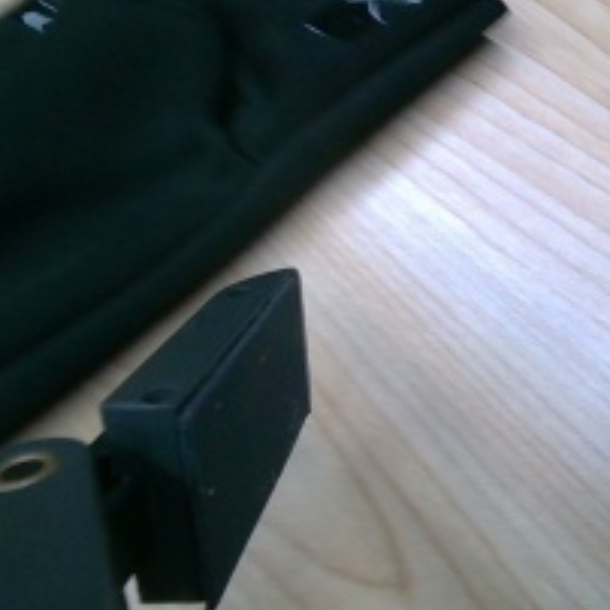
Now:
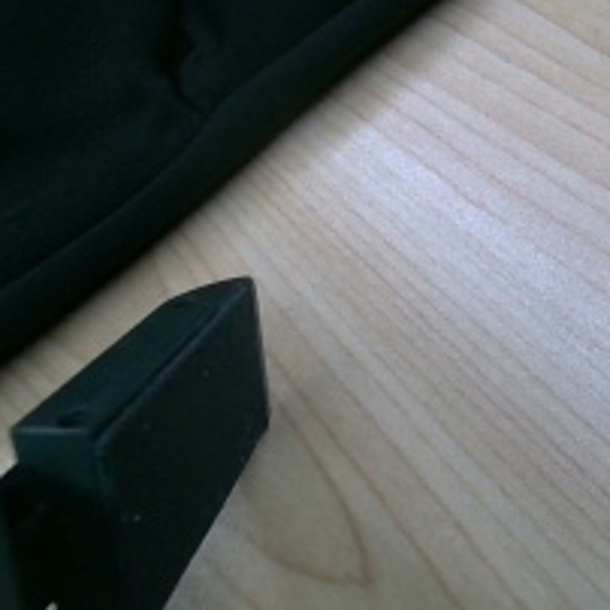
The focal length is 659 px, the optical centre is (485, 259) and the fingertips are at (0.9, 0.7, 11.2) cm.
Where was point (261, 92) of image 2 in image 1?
[306, 144]
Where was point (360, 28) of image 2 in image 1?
[395, 86]
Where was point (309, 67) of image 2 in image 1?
[349, 122]
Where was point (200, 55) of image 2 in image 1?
[254, 110]
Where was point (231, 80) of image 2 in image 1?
[279, 132]
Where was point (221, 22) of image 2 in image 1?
[271, 80]
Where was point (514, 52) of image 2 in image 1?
[532, 109]
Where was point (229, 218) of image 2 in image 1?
[275, 257]
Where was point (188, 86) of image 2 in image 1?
[242, 137]
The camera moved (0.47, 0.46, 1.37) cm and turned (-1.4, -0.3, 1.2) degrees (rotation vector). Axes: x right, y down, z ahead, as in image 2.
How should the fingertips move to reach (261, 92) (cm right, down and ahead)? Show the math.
Match in image 1: (306, 144)
Lens distortion: small
Without the rotation = (306, 144) rotated by (1.4, 0.3, -1.2) degrees = (306, 131)
Parallax in x = 306 - 261 = 45 px
Pixels from centre = 306 - 485 = -179 px
Depth = (focal length * move right - pixels from centre * move ahead) / parallax = (659 * 0.47 - (-179) * 1.37) / 45 = (309.73 - (-245.23)) / 45 = 554.96 / 45 = 12.3 cm
Right of the camera = (x - centre x) * depth / focal length = (261 - 485) * 12.3 / 659 = -4.2 cm
Down from the camera = (y - centre y) * depth / focal length = (92 - 259) * 12.3 / 659 = -3.1 cm
Offset = (right, down, depth) - fingertips = (-4.2, -3.1, 12.3) - (0.9, 0.7, 11.2) = (-5.1, -3.8, 1.1) cm
Would the fingertips close on that exact spot? no
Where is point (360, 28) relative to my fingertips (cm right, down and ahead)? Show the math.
Match in image 1: (395, 86)
Lens distortion: small
Without the rotation = (395, 86) rotated by (1.4, 0.3, -1.2) degrees = (394, 71)
Parallax in y = 71 - 28 = 43 px
Pixels from centre = 71 - 259 = -188 px
Depth = (focal length * move down - pixels from centre * move ahead) / parallax = (659 * 0.46 - (-188) * 1.37) / 43 = (303.14 - (-257.56)) / 43 = 560.7 / 43 = 13.0 cm
Right of the camera = (x - centre x) * depth / focal length = (360 - 485) * 13.0 / 659 = -2.5 cm
Down from the camera = (y - centre y) * depth / focal length = (28 - 259) * 13.0 / 659 = -4.6 cm
Offset = (right, down, depth) - fingertips = (-2.5, -4.6, 13.0) - (0.9, 0.7, 11.2) = (-3.4, -5.3, 1.8) cm
Would the fingertips close on that exact spot? no
